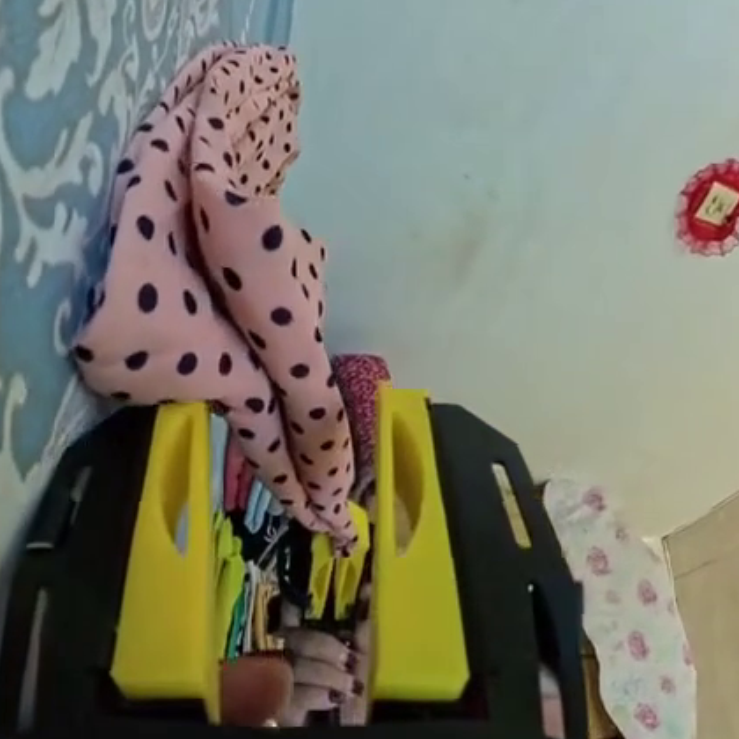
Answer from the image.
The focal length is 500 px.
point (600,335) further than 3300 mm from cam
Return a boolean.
false
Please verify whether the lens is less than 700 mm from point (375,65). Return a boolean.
false
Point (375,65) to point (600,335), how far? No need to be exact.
Around 1046 mm, point to point.
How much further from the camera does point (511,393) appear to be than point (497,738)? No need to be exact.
1636 mm.
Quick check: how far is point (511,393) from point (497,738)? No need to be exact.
My estimate is 1703 mm.
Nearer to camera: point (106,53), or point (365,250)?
point (106,53)
